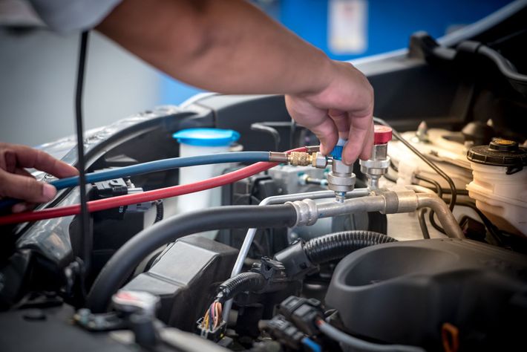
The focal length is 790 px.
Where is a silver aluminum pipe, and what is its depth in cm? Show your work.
Pixel: (350, 207)
Edge pixels: (246, 236), (439, 198)
Size in the image = sqrt((439 - 246)^2 + (236 - 198)^2) = 197 px
True size ≈ 23.7 cm
Depth = focal length * true size / size in the image = 790 * 23.7 / 197 = 95.0 cm
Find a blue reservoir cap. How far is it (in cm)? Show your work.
Pixel: (206, 137)
Edge pixels: (172, 137), (239, 137)
Size in the image = 239 - 172 = 67 px
True size ≈ 10.0 cm
Depth = focal length * true size / size in the image = 790 * 10.0 / 67 = 117.9 cm
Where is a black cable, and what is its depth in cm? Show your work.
Pixel: (79, 154)
Edge pixels: (82, 33), (86, 269)
Size in the image = sqrt((86 - 82)^2 + (269 - 33)^2) = 236 px
True size ≈ 24.1 cm
Depth = focal length * true size / size in the image = 790 * 24.1 / 236 = 80.7 cm
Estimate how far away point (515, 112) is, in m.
1.32
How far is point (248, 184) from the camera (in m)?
1.13
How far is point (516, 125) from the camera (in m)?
1.31
